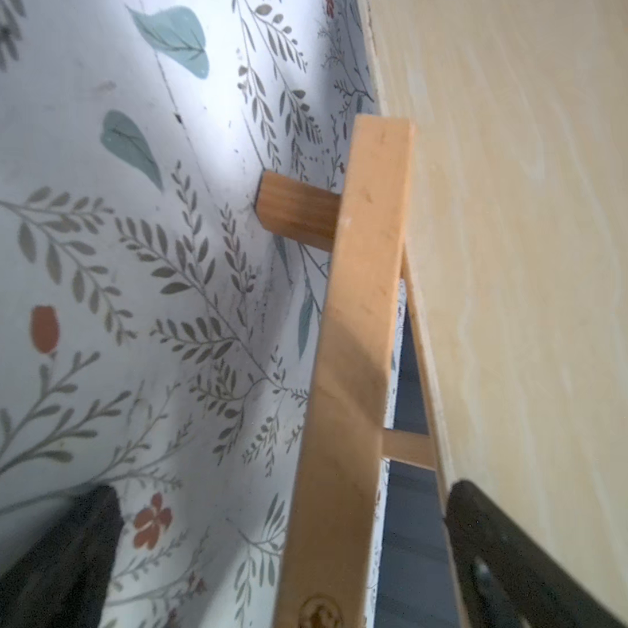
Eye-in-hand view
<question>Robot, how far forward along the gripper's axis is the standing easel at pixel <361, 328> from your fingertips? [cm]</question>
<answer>3.0</answer>
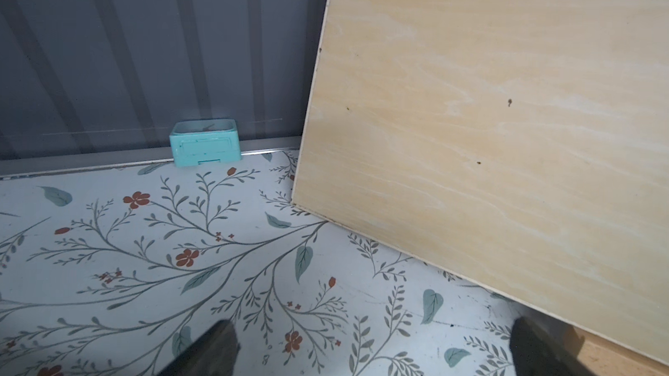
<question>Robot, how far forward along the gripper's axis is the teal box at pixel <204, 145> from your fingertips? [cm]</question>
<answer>19.5</answer>
